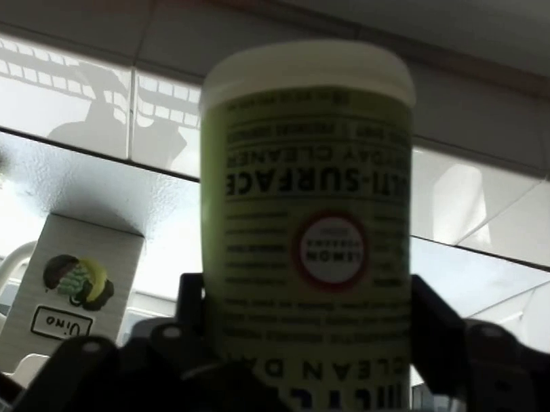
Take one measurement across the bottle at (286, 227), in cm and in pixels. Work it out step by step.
Physical size ≈ 6.0 cm
Opposite edges: (200, 228), (410, 227)
Size in the image = √((410 - 200)² + (228 - 227)²) = 210 px
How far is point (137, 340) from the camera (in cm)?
12.5
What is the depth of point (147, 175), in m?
0.445
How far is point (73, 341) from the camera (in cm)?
11.5
